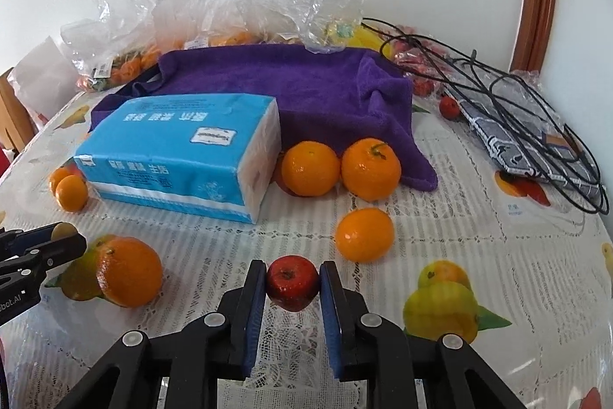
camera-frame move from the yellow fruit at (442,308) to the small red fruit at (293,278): 0.09 metres left, 0.03 metres up and 0.03 metres back
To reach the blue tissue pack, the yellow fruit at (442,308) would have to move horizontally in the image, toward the left.
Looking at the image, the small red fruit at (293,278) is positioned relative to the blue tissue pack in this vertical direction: down.
